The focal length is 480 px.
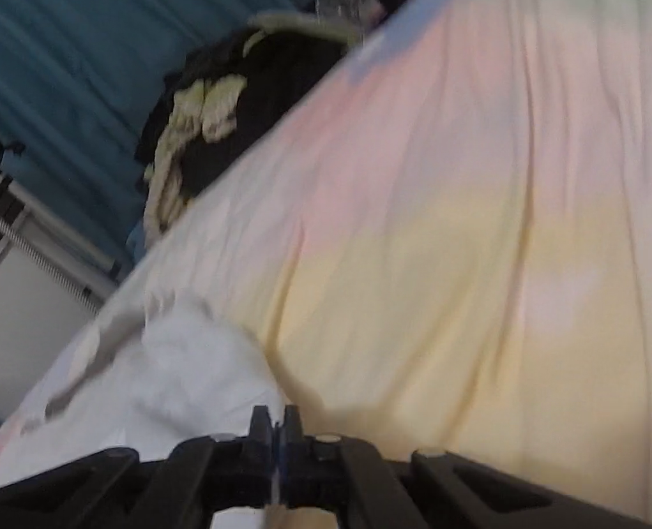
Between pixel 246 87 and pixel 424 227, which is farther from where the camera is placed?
pixel 246 87

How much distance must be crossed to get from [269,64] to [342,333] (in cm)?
98.2

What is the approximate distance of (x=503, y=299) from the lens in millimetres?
216

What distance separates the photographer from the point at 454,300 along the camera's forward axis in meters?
0.23

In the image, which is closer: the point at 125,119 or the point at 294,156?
the point at 294,156

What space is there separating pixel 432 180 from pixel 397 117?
107mm

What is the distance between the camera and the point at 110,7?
1.25 meters

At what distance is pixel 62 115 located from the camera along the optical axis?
4.316 ft

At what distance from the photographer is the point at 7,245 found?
4.690ft

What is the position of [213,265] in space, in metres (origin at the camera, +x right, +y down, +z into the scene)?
(-0.113, 0.001, 0.472)

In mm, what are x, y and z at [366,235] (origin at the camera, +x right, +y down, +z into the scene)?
(28, -20, 325)

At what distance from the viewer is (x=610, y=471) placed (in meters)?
0.14

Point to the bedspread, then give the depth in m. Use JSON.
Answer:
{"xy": [477, 210], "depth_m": 0.264}

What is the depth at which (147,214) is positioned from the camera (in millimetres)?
1216

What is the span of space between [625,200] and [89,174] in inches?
59.48

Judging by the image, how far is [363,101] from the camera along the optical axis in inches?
17.84

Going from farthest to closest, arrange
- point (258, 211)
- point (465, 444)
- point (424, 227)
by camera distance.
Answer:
point (258, 211) → point (424, 227) → point (465, 444)

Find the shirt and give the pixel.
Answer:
(183, 364)

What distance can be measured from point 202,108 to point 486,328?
1.11 metres
